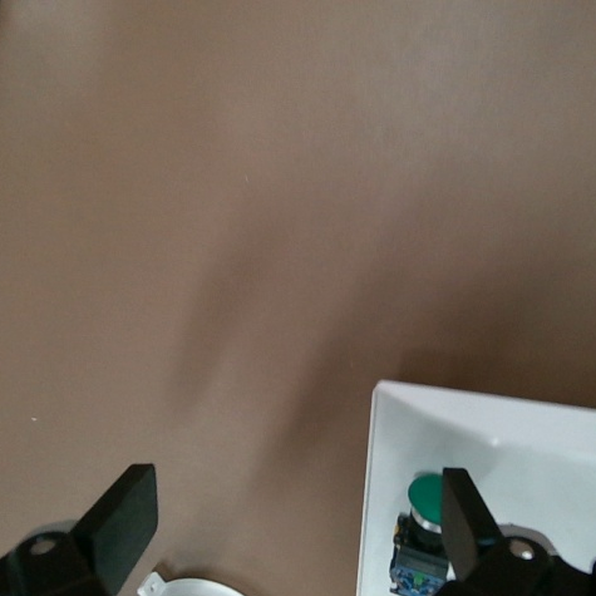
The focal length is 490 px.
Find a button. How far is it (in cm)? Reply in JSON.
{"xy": [422, 501], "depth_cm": 29.9}
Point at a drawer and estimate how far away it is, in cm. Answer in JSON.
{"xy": [535, 451], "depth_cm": 28.5}
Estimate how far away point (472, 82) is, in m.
0.32
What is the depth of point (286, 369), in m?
0.40
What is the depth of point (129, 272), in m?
0.40
